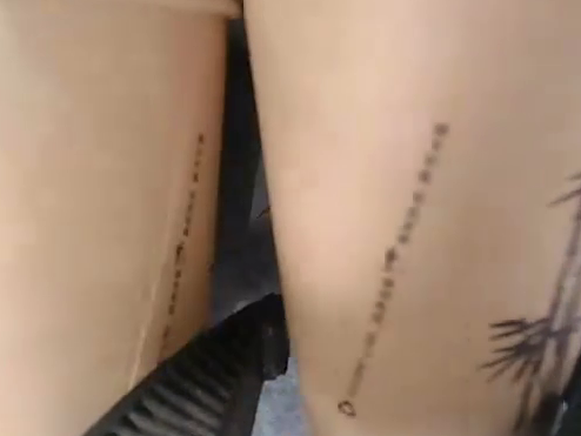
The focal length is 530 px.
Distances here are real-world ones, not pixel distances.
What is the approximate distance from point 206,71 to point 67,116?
26 millimetres

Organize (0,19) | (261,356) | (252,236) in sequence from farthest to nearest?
(252,236) > (261,356) > (0,19)

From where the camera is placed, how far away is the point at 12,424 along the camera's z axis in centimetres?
9.9

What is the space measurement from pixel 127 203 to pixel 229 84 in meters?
0.053

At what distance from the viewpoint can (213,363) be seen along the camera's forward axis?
103 millimetres

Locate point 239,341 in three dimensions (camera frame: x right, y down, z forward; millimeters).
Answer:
(-11, 25, 111)

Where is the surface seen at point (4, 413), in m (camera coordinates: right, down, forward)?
(-0.052, 0.035, 0.099)

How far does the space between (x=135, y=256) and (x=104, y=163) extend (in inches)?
0.73

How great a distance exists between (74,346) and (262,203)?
59mm

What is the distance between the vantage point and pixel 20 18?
0.079 m

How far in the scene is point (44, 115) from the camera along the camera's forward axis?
0.085 m

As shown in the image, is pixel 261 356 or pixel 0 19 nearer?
pixel 0 19

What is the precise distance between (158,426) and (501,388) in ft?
0.187

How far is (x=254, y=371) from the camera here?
4.28 inches

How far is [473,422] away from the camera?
0.296ft

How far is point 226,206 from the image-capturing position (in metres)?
0.141

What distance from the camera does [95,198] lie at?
91 millimetres

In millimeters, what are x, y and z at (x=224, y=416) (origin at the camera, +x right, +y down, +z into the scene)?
(-11, 34, 92)

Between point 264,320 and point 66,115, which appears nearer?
point 66,115

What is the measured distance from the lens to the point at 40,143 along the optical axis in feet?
0.281

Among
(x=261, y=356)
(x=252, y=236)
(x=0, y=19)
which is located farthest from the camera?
(x=252, y=236)

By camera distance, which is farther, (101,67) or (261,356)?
(261,356)
